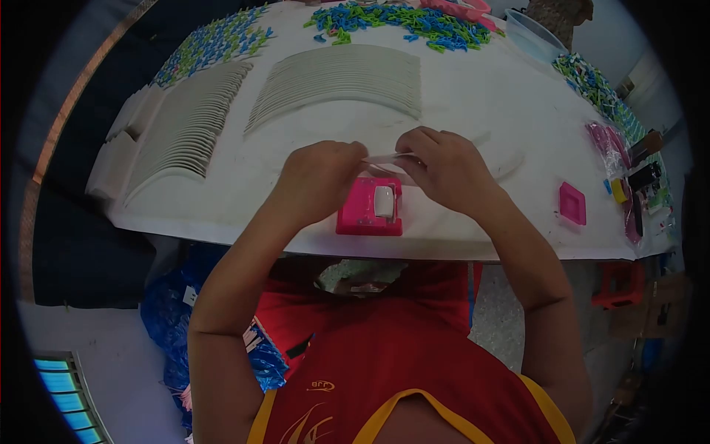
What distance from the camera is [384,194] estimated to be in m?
0.381

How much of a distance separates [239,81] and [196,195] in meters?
0.355

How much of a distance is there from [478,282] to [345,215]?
1.302 ft

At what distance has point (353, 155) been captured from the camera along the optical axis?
0.845 ft

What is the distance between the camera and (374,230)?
373mm

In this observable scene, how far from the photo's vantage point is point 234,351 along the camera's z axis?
0.243 m

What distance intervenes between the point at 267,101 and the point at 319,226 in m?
0.349

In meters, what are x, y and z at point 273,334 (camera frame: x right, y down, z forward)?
(-0.198, 0.272, 0.489)

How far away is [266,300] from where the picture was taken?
20.53 inches

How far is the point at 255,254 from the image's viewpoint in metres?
0.247

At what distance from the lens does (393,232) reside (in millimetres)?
378

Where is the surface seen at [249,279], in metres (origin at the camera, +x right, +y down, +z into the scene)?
(-0.129, 0.067, 0.253)

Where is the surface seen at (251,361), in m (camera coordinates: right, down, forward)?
(-0.491, 0.656, 0.861)

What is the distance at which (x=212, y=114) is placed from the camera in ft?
1.533

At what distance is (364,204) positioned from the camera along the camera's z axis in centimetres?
37.6
